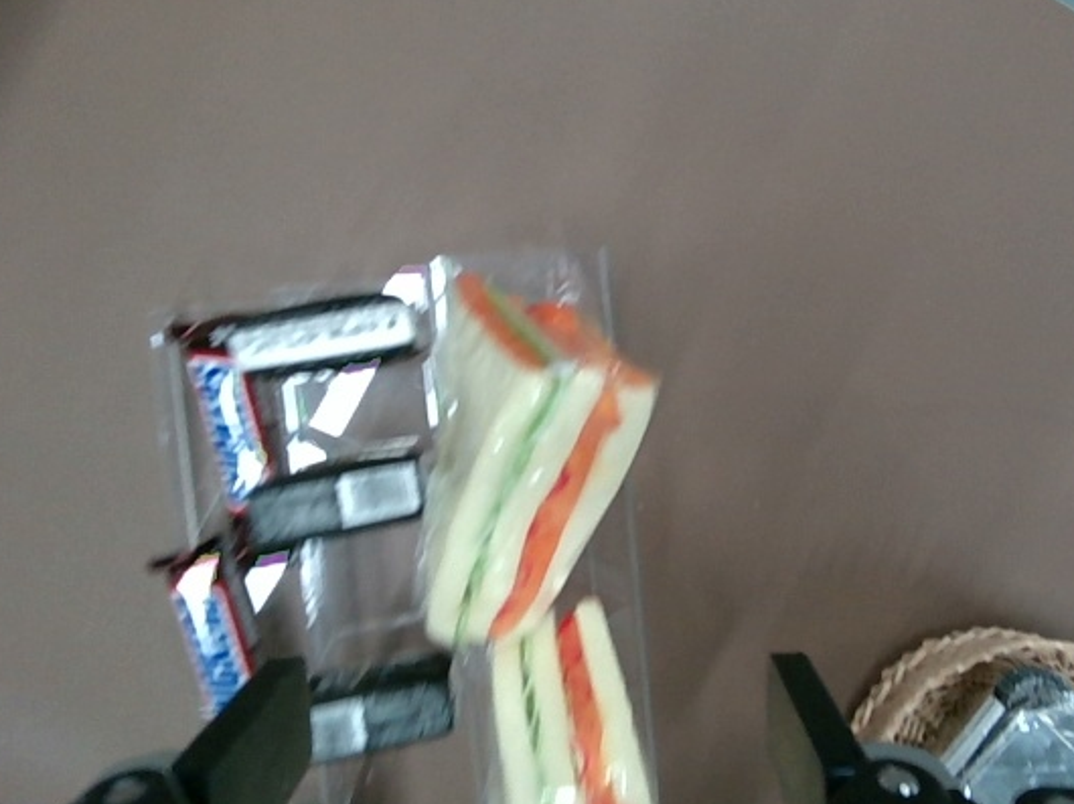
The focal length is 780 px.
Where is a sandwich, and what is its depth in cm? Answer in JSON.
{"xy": [548, 412], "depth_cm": 23.2}
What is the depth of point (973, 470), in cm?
51.4
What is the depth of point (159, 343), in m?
0.46
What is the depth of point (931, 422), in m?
0.51
